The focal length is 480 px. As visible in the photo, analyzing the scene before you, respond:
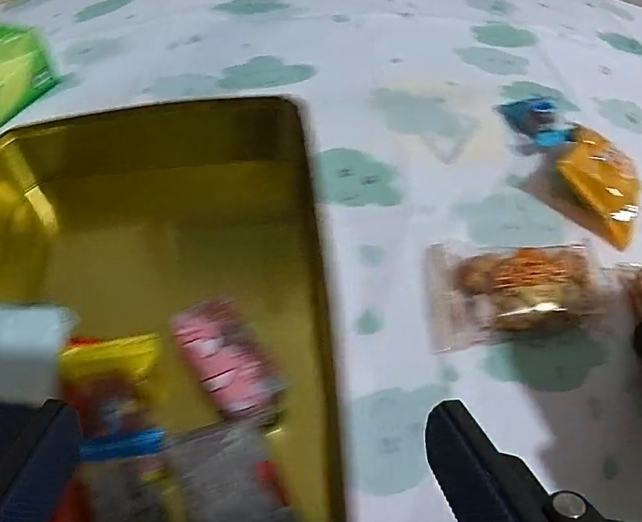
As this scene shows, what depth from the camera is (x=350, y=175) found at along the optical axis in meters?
0.28

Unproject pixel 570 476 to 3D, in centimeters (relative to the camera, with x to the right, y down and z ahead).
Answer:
(11.6, 9.5, 18.3)

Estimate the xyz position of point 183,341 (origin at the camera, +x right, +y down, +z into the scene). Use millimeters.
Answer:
(-52, 31, 178)

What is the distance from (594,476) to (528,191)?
0.555 feet

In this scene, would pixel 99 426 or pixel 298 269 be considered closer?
pixel 99 426

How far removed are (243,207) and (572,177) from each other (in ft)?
0.63

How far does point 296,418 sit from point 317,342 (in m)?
0.04

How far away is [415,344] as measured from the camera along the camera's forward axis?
218mm

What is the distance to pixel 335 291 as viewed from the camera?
233 mm

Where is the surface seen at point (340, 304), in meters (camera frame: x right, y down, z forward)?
(0.009, 0.021, 0.228)

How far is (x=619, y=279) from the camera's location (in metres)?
0.25

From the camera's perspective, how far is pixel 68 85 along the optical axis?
329 millimetres

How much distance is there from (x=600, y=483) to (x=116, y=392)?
0.22 meters

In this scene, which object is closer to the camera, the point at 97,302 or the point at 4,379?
the point at 4,379

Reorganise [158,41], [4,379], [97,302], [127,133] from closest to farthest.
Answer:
1. [4,379]
2. [97,302]
3. [127,133]
4. [158,41]

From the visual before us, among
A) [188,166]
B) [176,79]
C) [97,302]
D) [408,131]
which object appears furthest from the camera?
[176,79]

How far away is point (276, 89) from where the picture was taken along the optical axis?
0.32m

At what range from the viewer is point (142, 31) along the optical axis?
0.38 m

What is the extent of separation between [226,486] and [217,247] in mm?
127

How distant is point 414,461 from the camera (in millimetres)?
187

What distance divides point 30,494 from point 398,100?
31.6 cm

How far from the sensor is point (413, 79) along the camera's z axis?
340 mm

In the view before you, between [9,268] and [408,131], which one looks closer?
[9,268]
